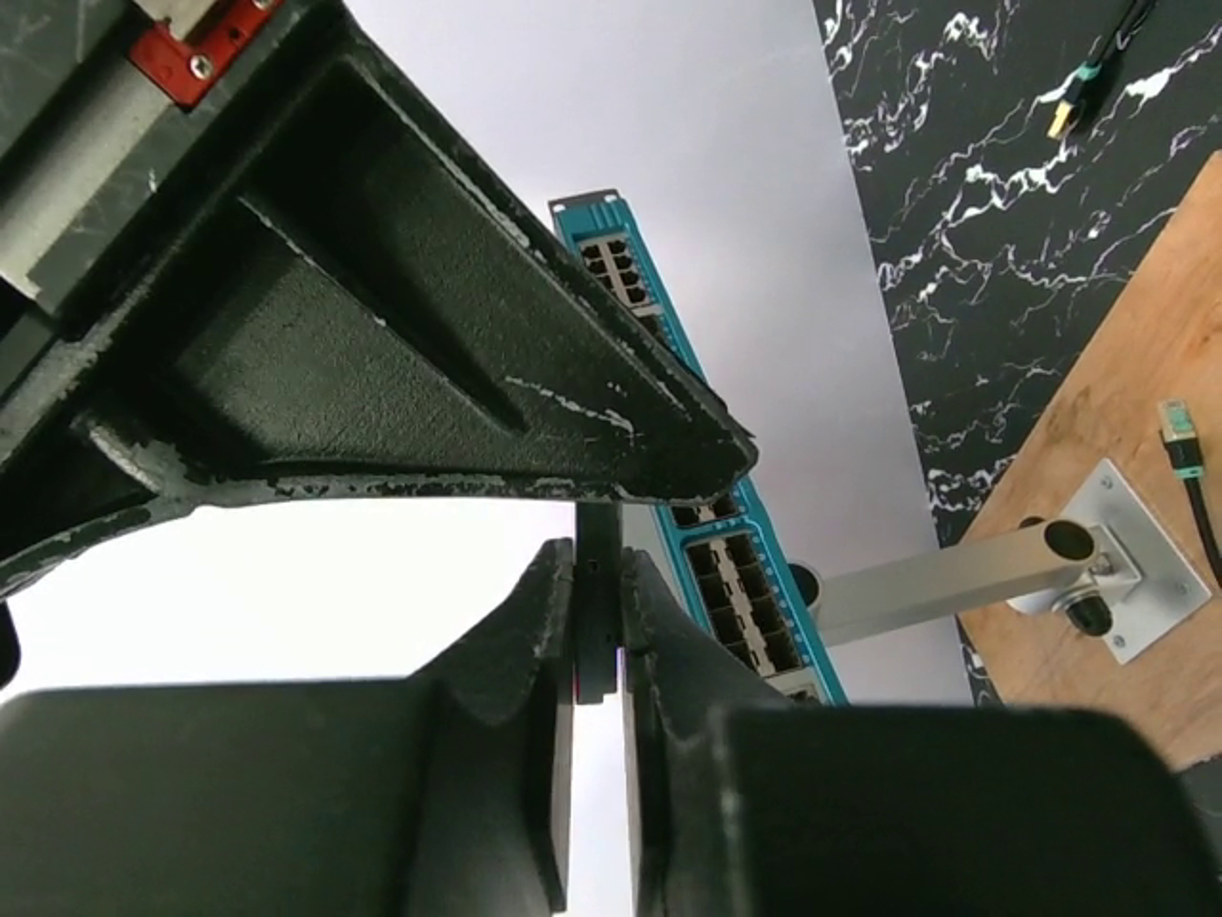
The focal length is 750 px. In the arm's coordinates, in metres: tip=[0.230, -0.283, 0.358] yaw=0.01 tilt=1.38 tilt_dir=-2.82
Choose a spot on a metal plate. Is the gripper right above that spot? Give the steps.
Metal plate: at (1169, 593)
Going straight down, the gripper lands: right of the image
Error right in the image: about 0.006 m (measured in the arm's xy plane; from this camera angle, the point appears left of the landing spot)
Error up in the image: about -0.279 m
Image right, in the arm's axes = (cos(yaw), sin(yaw)) = (cos(0.01), sin(0.01)) = (1.000, 0.010)
Image up, in the arm's axes = (-sin(yaw), cos(yaw)) = (-0.010, 1.000)
Move = error right * image right + error up * image up = 0.006 * (1.000, 0.010) + (-0.279) * (-0.010, 1.000) = (0.009, -0.279) m
Goal = tip + move = (0.230, -0.283) + (0.009, -0.279) = (0.239, -0.562) m
Distance to move = sqrt(0.009^2 + (-0.279)^2) = 0.279 m
Lined up (within 0.02 m)? 0.279 >= 0.02, so no
